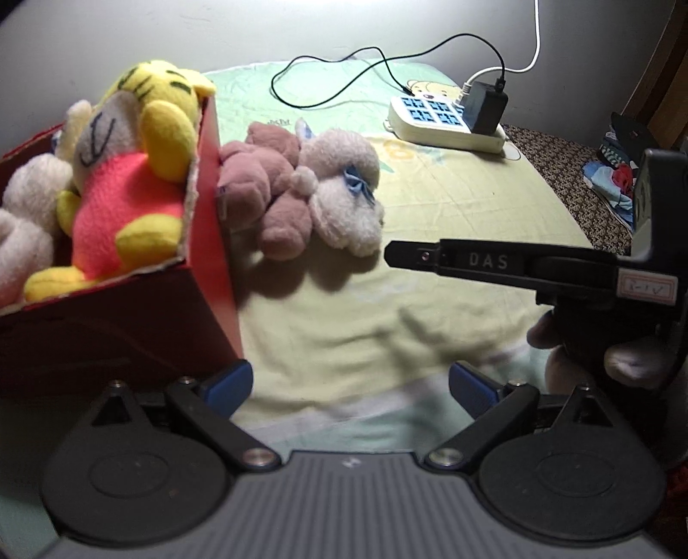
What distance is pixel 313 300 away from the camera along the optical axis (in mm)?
252

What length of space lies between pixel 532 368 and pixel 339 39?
648 mm

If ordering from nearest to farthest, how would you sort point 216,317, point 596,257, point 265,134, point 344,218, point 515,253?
point 596,257 → point 515,253 → point 216,317 → point 344,218 → point 265,134

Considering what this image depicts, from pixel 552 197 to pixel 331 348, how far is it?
0.38 m

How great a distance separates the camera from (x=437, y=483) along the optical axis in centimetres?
5.2

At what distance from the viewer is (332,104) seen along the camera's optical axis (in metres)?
0.42

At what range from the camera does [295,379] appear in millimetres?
217

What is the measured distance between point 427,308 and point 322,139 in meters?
0.17

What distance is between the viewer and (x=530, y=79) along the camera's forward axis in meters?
0.65

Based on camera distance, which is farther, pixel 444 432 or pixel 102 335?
pixel 444 432

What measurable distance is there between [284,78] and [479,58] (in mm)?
482

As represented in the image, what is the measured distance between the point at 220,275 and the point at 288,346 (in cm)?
7.7

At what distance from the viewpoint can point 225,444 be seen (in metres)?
0.06

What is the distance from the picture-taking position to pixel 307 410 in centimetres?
20.6

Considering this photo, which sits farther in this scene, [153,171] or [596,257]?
[153,171]

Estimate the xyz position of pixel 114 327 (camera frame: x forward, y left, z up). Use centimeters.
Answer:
(12.2, 11.6, -2.0)

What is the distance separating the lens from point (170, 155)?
130 millimetres

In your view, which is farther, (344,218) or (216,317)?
(344,218)

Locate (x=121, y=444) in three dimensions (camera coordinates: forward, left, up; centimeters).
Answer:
(5.2, 5.3, -3.6)

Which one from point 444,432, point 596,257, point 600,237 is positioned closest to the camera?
point 596,257

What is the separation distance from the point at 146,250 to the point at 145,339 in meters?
0.06

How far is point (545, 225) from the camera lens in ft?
1.13

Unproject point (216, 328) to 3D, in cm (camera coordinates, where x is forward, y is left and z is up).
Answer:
(15.3, 7.1, -2.2)
